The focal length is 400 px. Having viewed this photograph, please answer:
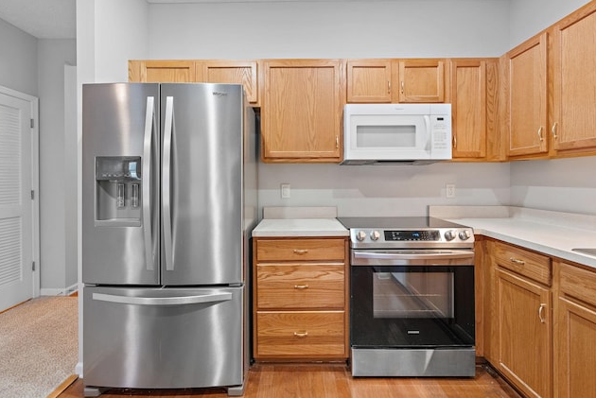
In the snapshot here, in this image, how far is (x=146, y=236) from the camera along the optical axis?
209cm

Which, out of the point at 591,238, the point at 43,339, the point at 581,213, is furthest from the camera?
the point at 43,339

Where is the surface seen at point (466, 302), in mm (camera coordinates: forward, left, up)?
(2379, -1017, -621)

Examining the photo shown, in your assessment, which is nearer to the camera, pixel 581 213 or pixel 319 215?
pixel 581 213

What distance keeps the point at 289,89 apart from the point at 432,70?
103 centimetres

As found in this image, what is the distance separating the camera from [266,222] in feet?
9.53

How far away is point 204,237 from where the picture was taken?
2.14m

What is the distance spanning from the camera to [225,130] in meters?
2.14

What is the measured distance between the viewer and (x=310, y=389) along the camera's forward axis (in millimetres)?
2261

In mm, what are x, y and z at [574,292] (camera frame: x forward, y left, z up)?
(1627, -1139, -386)

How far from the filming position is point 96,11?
2.36 m

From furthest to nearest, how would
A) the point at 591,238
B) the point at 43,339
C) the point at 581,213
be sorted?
the point at 43,339 → the point at 581,213 → the point at 591,238

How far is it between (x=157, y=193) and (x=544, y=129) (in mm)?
2229

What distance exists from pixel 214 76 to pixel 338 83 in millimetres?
889

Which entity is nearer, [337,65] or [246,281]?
[246,281]

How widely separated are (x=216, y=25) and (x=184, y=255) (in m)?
2.01

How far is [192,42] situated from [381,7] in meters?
1.54

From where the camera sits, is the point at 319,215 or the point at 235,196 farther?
the point at 319,215

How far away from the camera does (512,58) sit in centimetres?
266

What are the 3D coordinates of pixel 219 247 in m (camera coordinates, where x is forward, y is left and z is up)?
(2.16, 0.43, -0.26)

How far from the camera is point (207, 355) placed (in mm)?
2168

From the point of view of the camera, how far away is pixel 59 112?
406cm

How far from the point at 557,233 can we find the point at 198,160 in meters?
2.05
